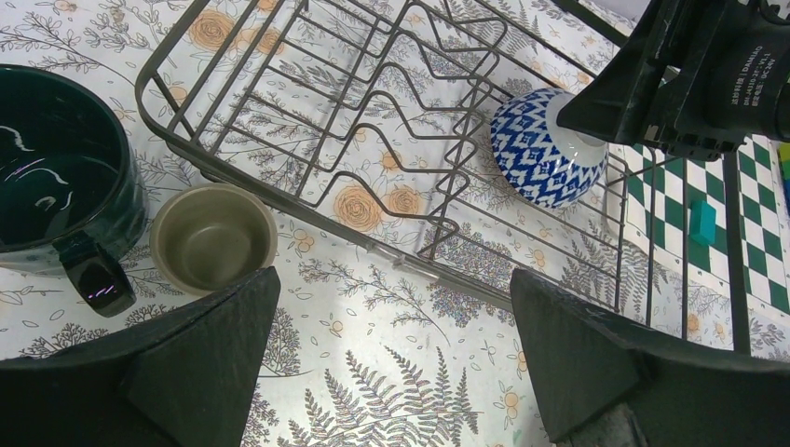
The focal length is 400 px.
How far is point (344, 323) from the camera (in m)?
0.291
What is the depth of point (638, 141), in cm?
26.2
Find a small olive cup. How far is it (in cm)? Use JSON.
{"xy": [212, 237], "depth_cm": 26.6}
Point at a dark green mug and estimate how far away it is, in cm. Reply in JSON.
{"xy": [57, 186], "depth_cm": 24.4}
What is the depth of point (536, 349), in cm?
12.1
